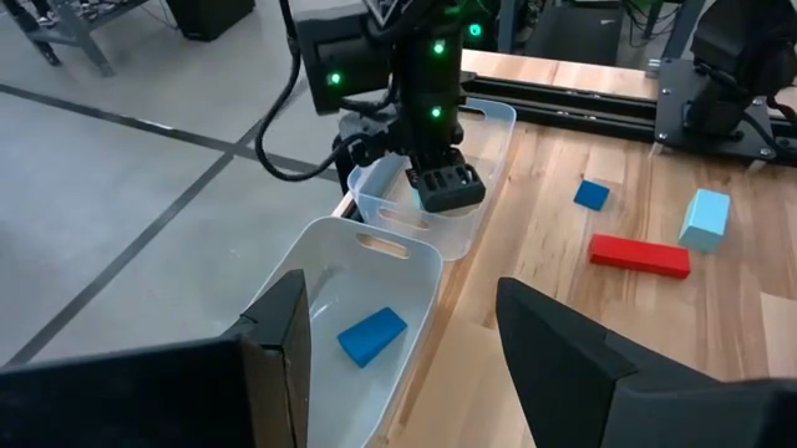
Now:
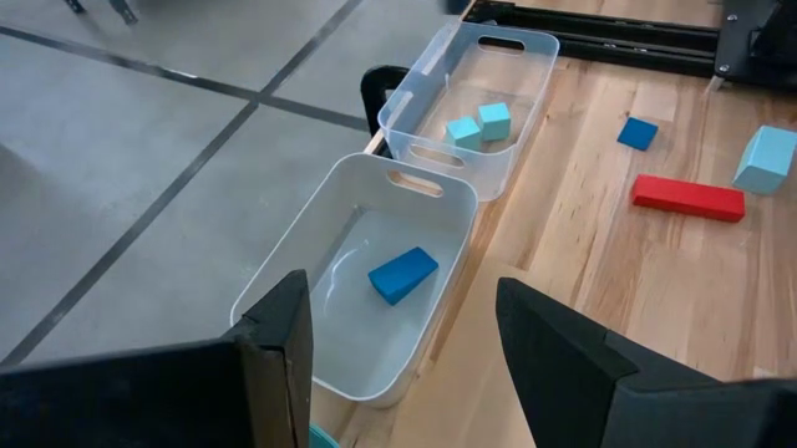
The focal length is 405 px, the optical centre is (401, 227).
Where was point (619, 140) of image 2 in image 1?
[575, 200]
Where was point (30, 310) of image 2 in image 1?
out of view
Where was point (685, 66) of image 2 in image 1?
[630, 132]
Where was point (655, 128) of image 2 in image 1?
[607, 191]
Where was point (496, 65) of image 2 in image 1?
hidden
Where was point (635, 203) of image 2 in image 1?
[592, 261]
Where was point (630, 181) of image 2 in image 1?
[587, 239]
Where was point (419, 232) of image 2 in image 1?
[387, 292]
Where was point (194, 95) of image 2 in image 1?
[169, 146]
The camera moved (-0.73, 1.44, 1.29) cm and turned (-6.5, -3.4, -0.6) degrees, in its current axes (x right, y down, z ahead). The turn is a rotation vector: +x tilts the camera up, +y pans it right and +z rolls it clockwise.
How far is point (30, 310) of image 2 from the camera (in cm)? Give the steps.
In image 1: out of view, so can't triangulate
Depth by eye: about 146.6 cm
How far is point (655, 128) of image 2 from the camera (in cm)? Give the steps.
In image 1: (607, 191)
Lens distortion: small
Corrected for the turn = (607, 191) rotated by (6.5, 3.4, 0.6) degrees = (643, 144)
Parallax in y = 144 - 128 = 16 px
Pixels from centre = 144 - 227 = -83 px
Depth = (focal length * move down - pixels from centre * move ahead) / parallax = (405 * 1.44 - (-83) * 1.29) / 16 = (583.2 - (-107.07)) / 16 = 690.27 / 16 = 43.1 cm
